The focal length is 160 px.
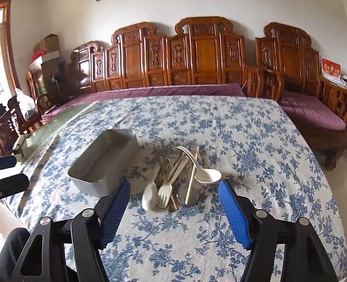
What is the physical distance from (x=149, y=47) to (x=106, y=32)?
60.4 centimetres

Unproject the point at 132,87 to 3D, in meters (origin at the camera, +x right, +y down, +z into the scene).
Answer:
(-0.418, -0.544, 1.509)

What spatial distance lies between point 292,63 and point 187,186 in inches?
57.63

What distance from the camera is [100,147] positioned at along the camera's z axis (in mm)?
449

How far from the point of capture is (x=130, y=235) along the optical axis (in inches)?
9.56

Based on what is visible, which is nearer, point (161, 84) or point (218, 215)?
point (218, 215)

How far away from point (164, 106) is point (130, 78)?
994mm

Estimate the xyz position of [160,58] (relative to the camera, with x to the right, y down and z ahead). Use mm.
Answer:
(-122, -763, 1329)

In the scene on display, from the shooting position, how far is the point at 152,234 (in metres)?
0.245

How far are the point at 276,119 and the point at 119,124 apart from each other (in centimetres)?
62.1

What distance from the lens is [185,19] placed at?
3.635 feet

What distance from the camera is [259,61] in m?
1.104

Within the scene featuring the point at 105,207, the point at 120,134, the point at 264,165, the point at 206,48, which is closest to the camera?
the point at 105,207

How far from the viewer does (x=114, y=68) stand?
4.848 feet

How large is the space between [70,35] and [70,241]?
2367 mm

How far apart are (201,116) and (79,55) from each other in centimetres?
185.7

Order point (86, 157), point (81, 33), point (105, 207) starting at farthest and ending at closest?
1. point (81, 33)
2. point (86, 157)
3. point (105, 207)

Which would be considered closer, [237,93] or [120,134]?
[120,134]

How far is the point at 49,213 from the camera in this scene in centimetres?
27.4

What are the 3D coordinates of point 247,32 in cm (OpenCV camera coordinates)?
(65.8, -97.2, 105.3)

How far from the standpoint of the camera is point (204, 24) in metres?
1.093

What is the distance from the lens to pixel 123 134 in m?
0.465

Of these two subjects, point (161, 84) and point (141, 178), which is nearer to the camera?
point (141, 178)
